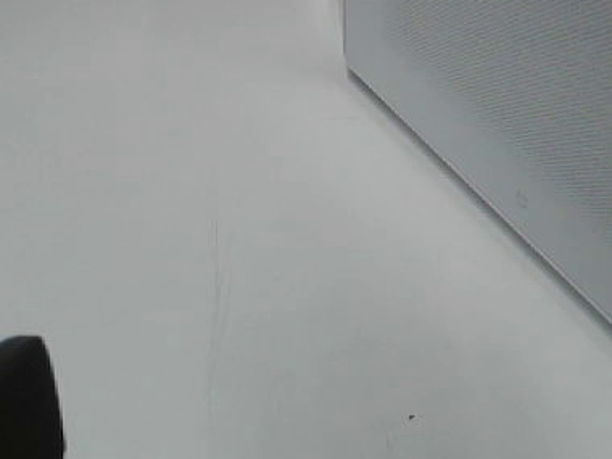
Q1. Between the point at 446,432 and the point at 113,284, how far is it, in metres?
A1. I'd say 0.194 metres.

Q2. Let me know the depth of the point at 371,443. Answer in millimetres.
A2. Looks like 379 millimetres.

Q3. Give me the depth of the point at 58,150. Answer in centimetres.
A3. Roughly 50.9 centimetres.

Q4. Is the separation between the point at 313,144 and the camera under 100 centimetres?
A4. Yes

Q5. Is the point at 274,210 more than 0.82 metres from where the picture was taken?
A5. No

